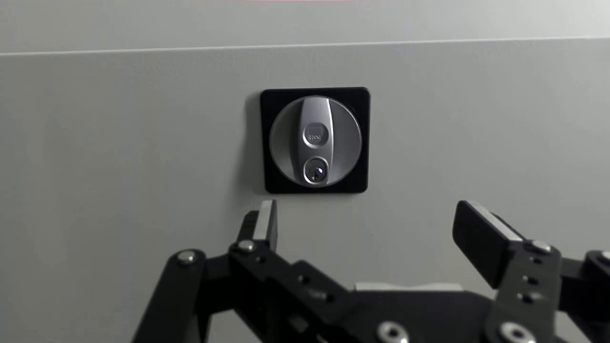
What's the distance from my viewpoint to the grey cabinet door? 30.0 centimetres
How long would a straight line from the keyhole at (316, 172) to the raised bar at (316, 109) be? 5.3 centimetres
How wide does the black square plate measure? 9.3 centimetres
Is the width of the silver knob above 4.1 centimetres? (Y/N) Y
